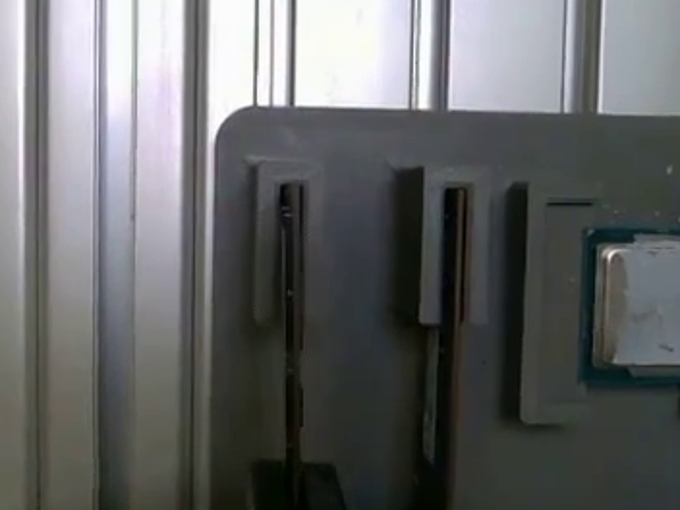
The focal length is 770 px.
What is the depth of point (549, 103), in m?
0.19
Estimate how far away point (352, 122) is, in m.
0.18
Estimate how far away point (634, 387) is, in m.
0.19
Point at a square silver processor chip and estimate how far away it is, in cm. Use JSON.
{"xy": [663, 284], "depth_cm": 17.6}
